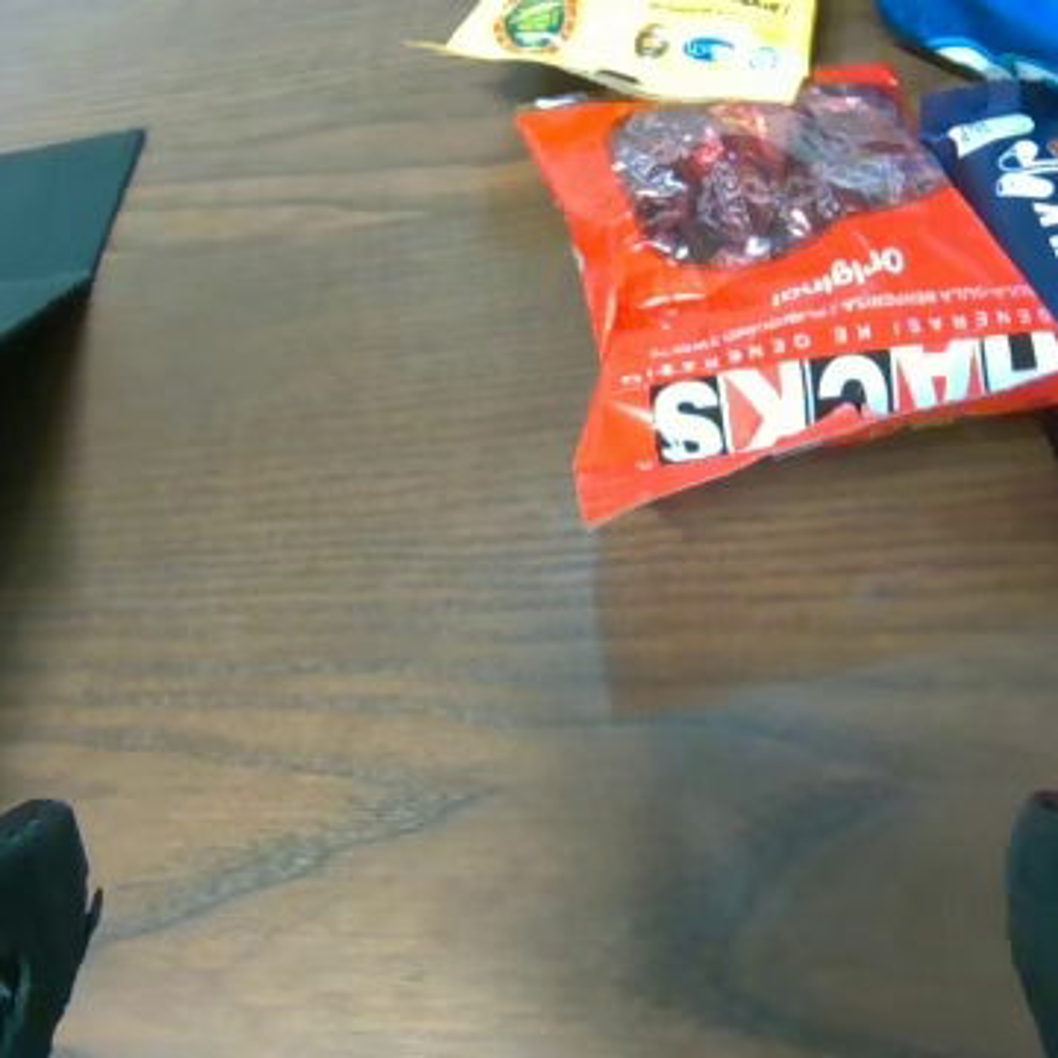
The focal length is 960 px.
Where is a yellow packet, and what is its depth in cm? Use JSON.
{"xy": [668, 48], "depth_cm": 26.5}
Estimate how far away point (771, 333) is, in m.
0.205
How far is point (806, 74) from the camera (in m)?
0.257
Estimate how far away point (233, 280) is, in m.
0.295
